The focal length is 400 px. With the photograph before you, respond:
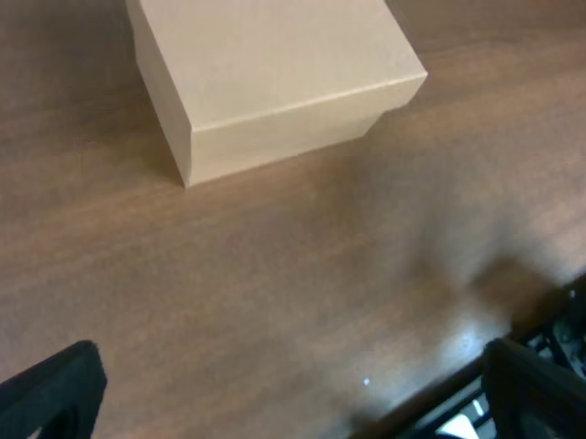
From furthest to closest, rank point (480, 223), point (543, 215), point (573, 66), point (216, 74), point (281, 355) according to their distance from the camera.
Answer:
point (573, 66)
point (543, 215)
point (480, 223)
point (281, 355)
point (216, 74)

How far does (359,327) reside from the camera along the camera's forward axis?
349 mm

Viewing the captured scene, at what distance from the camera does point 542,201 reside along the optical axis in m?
0.46

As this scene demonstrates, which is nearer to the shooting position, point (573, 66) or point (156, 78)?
point (156, 78)

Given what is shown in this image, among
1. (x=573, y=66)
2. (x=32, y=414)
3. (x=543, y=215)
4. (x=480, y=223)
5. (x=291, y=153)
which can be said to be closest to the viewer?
(x=32, y=414)

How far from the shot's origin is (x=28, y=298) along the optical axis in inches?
11.13

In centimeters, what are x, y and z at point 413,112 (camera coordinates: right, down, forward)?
(13.6, -12.1, 44.6)

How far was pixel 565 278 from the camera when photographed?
0.44 meters

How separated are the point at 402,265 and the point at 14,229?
32.6 cm

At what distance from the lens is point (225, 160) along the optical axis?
1.052 feet

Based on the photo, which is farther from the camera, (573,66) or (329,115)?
(573,66)

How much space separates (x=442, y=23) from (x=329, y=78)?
0.31 m

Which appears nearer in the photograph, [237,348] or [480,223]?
[237,348]

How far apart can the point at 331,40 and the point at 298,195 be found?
0.14 meters

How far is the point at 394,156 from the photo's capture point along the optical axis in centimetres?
41.9

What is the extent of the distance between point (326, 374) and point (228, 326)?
0.09 m

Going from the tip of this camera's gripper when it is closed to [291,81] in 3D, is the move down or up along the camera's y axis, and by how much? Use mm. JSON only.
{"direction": "up", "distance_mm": 133}

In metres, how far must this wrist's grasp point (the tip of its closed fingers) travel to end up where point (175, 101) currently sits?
0.22

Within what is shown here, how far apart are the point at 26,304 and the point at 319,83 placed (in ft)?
0.86

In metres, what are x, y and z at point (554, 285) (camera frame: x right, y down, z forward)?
(0.289, 0.073, 0.430)

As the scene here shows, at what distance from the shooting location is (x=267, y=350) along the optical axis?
12.60 inches

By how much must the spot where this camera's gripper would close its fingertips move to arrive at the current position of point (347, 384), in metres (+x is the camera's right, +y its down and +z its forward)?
(0.045, 0.105, 0.235)

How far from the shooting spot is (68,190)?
31.3 cm

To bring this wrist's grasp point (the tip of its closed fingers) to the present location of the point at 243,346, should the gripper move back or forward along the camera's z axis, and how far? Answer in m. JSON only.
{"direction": "forward", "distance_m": 0.221}

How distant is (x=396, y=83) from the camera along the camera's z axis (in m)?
0.31

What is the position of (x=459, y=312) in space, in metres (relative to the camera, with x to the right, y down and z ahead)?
(0.163, 0.091, 0.384)

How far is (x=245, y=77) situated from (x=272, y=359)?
0.709ft
